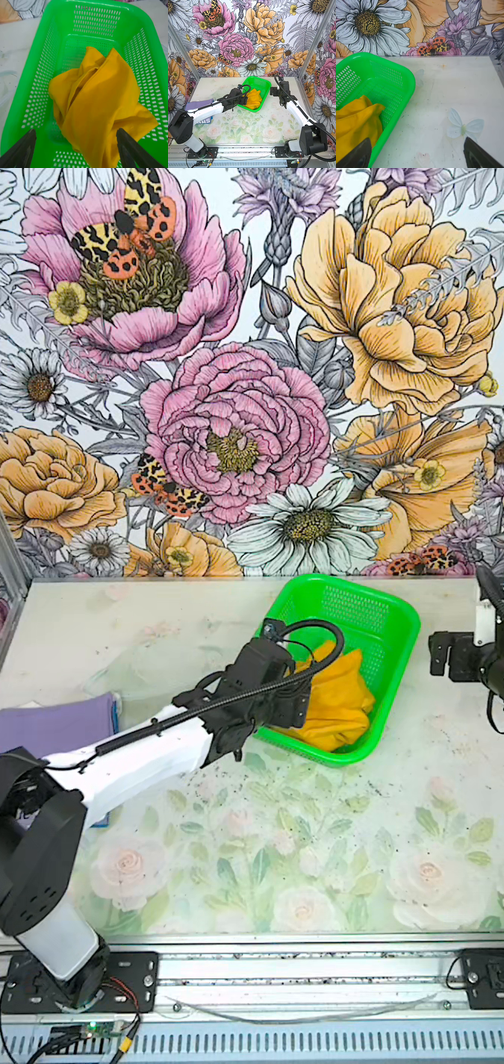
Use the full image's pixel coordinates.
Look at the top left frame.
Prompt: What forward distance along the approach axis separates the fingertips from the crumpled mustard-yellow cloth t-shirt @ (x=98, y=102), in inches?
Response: around 3 in

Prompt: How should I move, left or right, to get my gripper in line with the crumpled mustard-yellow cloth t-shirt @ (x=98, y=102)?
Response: right

